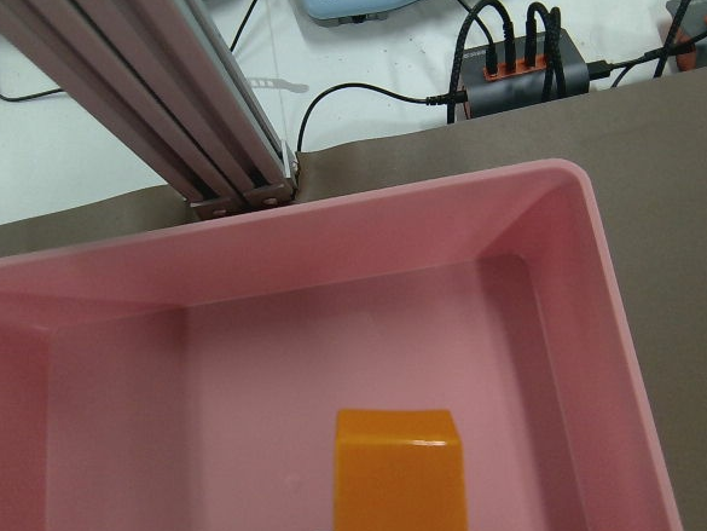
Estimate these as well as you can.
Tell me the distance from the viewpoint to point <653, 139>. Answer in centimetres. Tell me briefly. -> That's 33.4 cm.
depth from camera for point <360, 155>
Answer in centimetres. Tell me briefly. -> That's 35.7 cm.
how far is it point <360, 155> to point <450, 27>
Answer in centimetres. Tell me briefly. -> 21.6 cm
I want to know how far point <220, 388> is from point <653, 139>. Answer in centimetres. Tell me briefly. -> Straight line: 29.7 cm.
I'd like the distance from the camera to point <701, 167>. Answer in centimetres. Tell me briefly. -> Estimated at 32.6 cm.
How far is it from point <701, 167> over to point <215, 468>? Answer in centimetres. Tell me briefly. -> I'd say 33.0 cm.
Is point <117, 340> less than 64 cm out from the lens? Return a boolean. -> true
